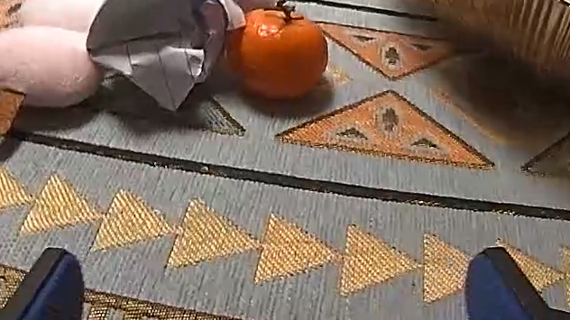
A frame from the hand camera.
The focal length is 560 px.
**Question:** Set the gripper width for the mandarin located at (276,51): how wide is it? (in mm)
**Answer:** 40 mm

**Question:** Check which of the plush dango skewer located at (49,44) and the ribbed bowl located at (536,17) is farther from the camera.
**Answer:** the plush dango skewer

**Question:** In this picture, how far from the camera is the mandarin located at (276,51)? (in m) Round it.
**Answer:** 0.21 m

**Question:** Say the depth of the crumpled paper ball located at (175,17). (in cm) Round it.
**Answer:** 21 cm

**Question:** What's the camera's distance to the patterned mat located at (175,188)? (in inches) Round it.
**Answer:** 7 in

